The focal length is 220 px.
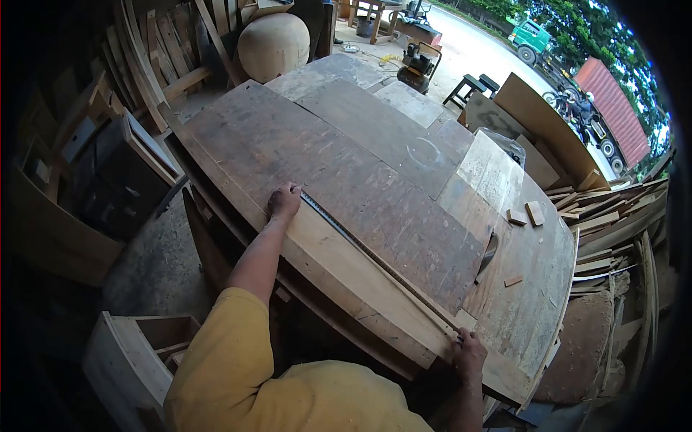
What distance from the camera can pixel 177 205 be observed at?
1.46m

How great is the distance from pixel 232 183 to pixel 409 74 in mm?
2358

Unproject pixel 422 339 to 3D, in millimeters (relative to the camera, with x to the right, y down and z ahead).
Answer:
(197, 317, 484)

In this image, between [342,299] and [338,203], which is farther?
[338,203]

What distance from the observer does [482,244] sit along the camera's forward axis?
64.4 centimetres

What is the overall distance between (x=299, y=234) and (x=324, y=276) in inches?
5.08

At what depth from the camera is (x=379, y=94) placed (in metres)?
0.90

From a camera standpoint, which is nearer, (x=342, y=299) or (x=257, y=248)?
(x=257, y=248)

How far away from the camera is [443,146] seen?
817mm

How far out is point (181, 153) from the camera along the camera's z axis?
2.071 feet

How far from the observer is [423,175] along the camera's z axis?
0.73 meters

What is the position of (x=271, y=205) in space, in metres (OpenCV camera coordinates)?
(-0.193, -0.029, 0.553)

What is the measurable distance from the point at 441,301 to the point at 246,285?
50.7 centimetres

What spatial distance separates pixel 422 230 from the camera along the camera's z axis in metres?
0.64

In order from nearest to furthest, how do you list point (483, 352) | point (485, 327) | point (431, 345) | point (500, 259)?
point (483, 352) → point (431, 345) → point (485, 327) → point (500, 259)

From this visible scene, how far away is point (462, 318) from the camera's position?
55.5 cm

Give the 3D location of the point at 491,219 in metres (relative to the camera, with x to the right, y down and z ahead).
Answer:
(0.552, 0.009, 0.712)

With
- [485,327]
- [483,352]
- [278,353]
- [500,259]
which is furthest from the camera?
[278,353]

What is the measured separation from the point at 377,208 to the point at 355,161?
18.0 cm

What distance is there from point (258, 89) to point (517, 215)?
1249 millimetres

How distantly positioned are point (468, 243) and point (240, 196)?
714 mm

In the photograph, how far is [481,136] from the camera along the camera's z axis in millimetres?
925

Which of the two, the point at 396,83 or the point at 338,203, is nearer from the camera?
the point at 338,203
